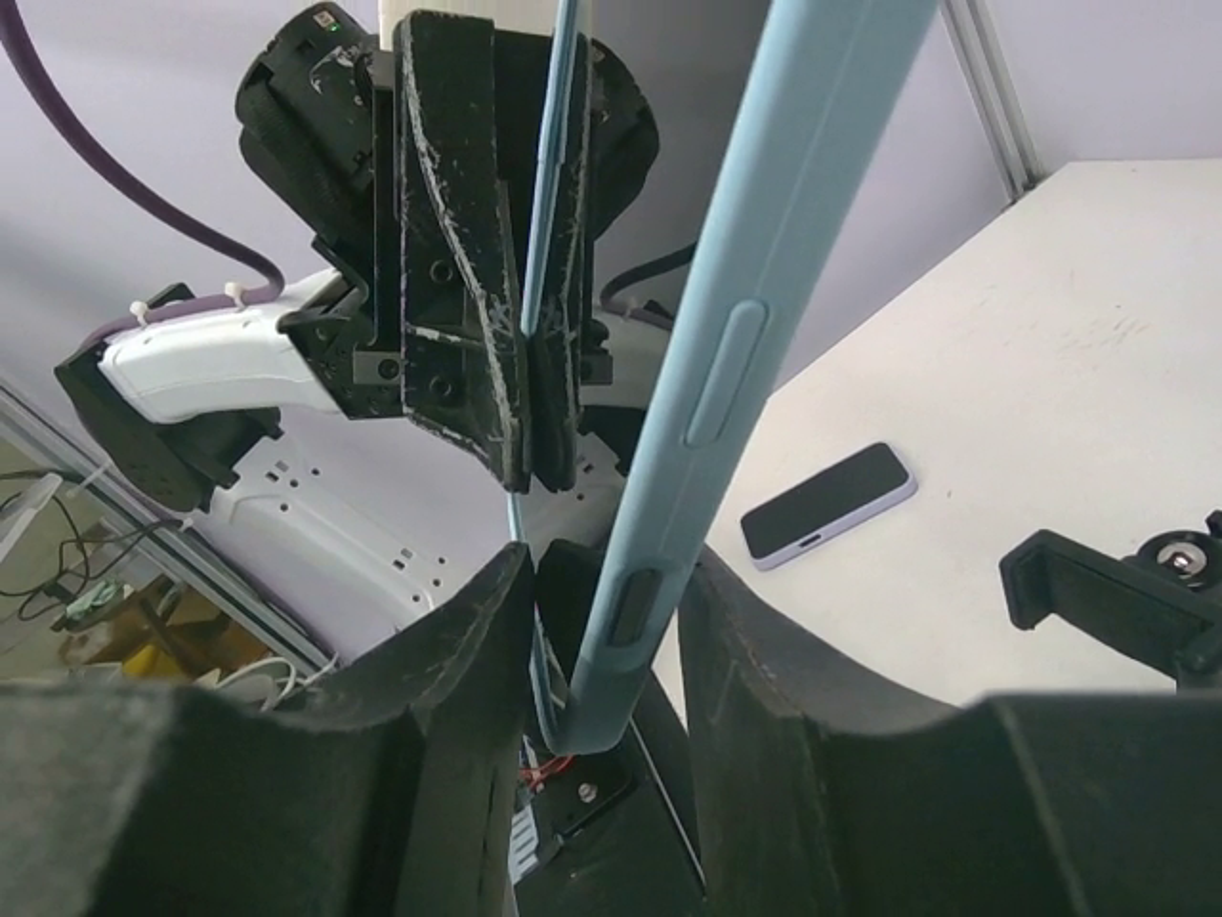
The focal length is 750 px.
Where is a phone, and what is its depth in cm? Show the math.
Pixel: (863, 486)
Edges: (748, 546), (902, 465)
Apparent size = √((902 − 748)² + (546 − 465)²) = 174 px
Real size ≈ 14.4 cm
Depth = focal length × real size / apparent size = 750 × 14.4 / 174 = 62.1 cm
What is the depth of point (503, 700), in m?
0.106
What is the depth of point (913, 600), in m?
0.520
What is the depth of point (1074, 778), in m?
0.032
